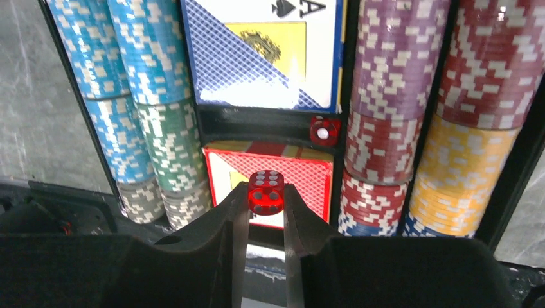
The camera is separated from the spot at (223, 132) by 8 in.
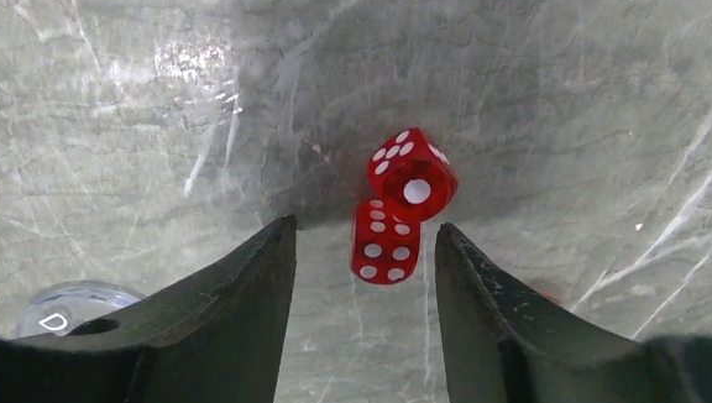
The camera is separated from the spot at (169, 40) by 5 in.
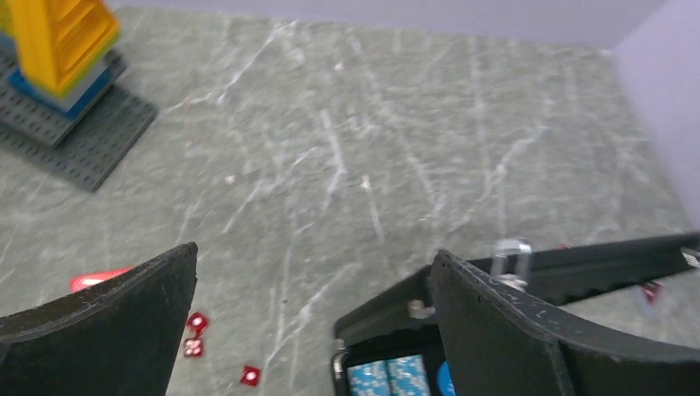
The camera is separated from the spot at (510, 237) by 24 in.
